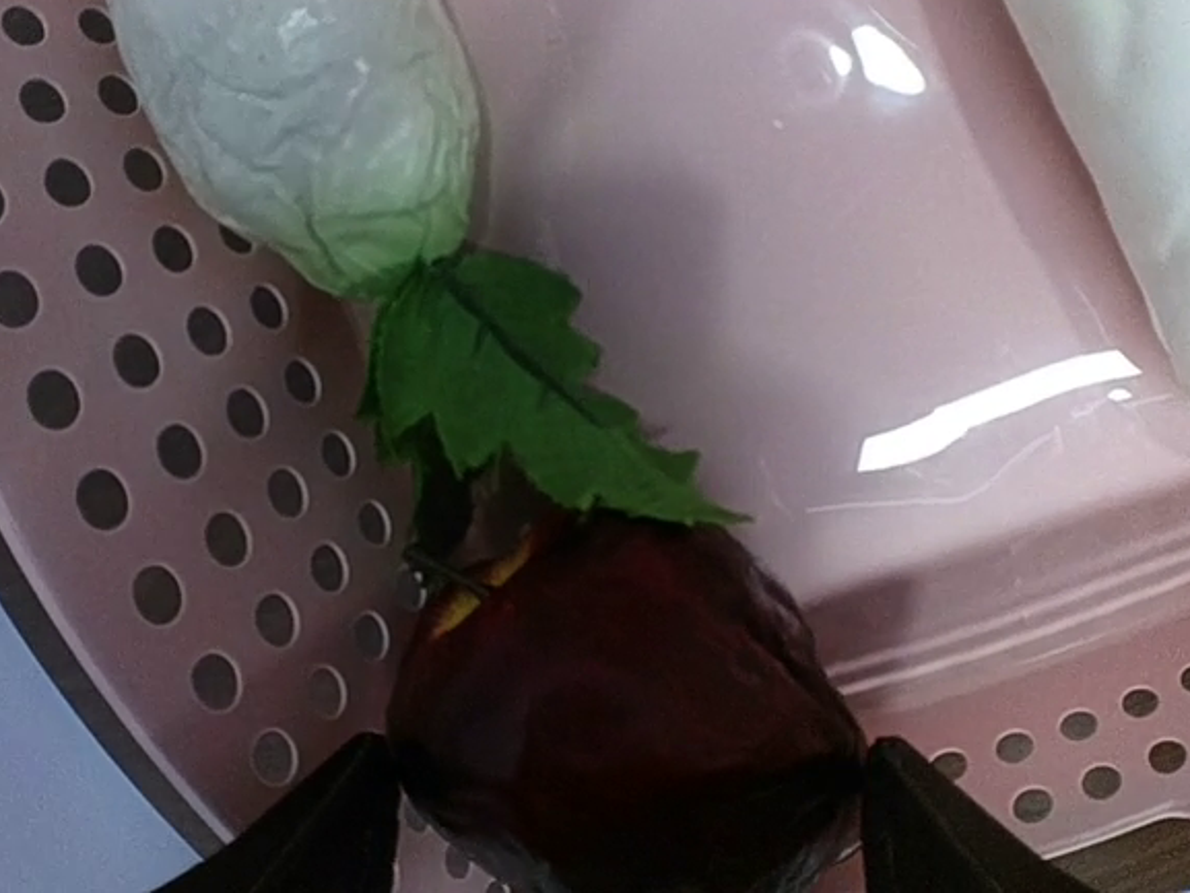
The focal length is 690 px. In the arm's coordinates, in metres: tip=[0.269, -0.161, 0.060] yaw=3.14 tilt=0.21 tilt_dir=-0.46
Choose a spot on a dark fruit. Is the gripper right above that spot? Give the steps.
Dark fruit: at (625, 722)
Where the gripper would land: (629, 778)
Offset right in the picture ≈ 0.002 m
Offset up in the picture ≈ 0.020 m
Picture right, in the arm's axes = (cos(yaw), sin(yaw)) = (cos(3.14), sin(3.14)) = (-1.000, 0.002)
Picture up, in the arm's axes = (-sin(yaw), cos(yaw)) = (-0.002, -1.000)
Move = offset right × picture right + offset up × picture up = 0.002 × (-1.000, 0.002) + 0.020 × (-0.002, -1.000) = (-0.002, -0.020) m
Goal = tip + move = (0.269, -0.161) + (-0.002, -0.020) = (0.267, -0.181) m
Length of the move = √((-0.002)² + (-0.020)²) = 0.02010 m
Lined up (within 0.02 m)? 0.02010 ≥ 0.02, so no
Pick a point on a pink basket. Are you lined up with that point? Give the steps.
Pink basket: at (776, 130)
Where the gripper would land: (629, 778)
Offset right in the picture ≈ 0.016 m
Offset up in the picture ≈ 0.090 m
Picture right, in the arm's axes = (cos(yaw), sin(yaw)) = (cos(3.14), sin(3.14)) = (-1.000, 0.002)
Picture up, in the arm's axes = (-sin(yaw), cos(yaw)) = (-0.002, -1.000)
Move = offset right × picture right + offset up × picture up = 0.016 × (-1.000, 0.002) + 0.090 × (-0.002, -1.000) = (-0.016, -0.090) m
Goal = tip + move = (0.269, -0.161) + (-0.016, -0.090) = (0.253, -0.251) m
Length of the move = √((-0.016)² + (-0.090)²) = 0.091 m
Lined up (within 0.02 m)? 0.091 ≥ 0.02, so no
